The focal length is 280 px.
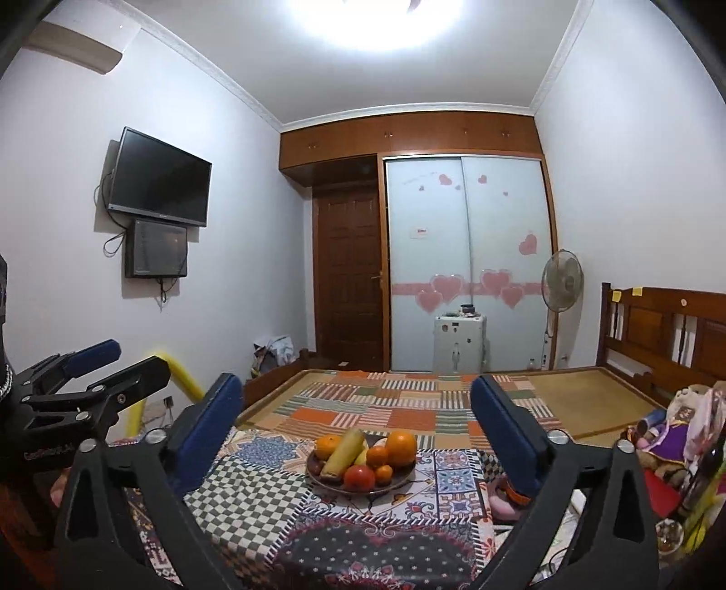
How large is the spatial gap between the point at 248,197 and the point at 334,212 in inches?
47.29

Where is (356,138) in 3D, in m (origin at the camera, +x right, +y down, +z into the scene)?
(0.025, -1.522, 2.316)

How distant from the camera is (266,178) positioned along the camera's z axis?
2.335 metres

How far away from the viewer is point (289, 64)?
150.1cm

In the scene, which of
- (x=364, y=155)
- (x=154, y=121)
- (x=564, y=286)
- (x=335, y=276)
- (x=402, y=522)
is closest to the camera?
(x=402, y=522)

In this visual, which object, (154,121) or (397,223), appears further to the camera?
(397,223)

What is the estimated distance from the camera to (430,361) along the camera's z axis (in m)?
2.309

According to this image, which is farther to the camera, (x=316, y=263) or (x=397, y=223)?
(x=316, y=263)

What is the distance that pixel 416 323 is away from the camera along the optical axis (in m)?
2.339

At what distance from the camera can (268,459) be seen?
479mm

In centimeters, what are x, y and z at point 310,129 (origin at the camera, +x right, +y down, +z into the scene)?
(-44.4, -172.6, 242.9)

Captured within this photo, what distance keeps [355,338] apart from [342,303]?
419 millimetres

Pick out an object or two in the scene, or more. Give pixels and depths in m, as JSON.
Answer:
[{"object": "banana", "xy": [345, 452], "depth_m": 0.420}, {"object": "dark plate", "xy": [313, 472], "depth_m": 0.411}, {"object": "red tomato", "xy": [360, 477], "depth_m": 0.357}]

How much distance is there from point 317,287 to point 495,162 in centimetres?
229.2

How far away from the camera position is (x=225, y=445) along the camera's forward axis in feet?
1.696

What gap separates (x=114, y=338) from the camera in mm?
964

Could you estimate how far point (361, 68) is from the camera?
5.274 feet

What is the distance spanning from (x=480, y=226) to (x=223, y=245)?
202.4cm
